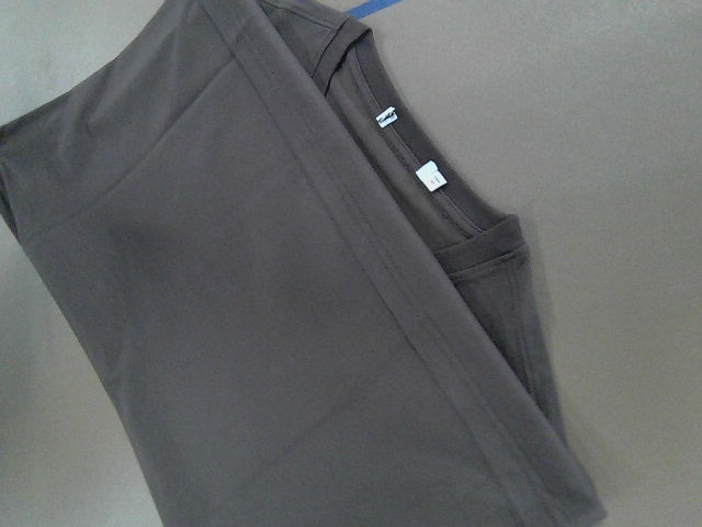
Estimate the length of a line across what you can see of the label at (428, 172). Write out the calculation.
True size ≈ 1.8 cm
Opposite edges: (423, 165), (438, 187)
Size in the image = √((438 − 423)² + (187 − 165)²) = 27 px
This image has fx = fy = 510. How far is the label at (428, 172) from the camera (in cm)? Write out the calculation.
Depth = focal length × true size / size in the image = 510 × 1.8 / 27 = 34.0 cm
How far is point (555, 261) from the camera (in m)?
0.295
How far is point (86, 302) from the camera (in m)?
0.451
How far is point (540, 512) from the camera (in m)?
0.284
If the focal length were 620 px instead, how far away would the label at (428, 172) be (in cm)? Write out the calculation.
Depth = focal length × true size / size in the image = 620 × 1.8 / 27 = 41.3 cm
